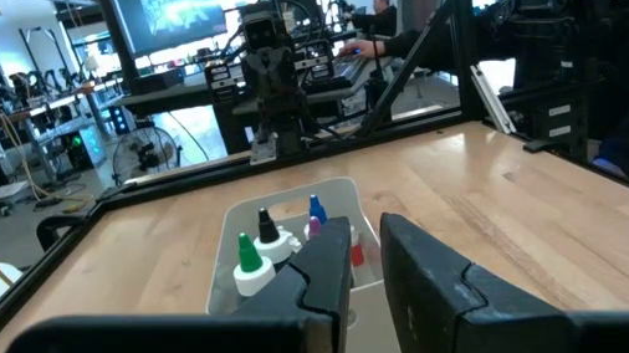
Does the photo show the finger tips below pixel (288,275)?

no

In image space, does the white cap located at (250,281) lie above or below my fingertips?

below

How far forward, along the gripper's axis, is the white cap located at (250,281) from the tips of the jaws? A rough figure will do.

about 129 millimetres

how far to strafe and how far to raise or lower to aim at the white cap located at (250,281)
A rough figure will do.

left: 60 millimetres / down: 118 millimetres

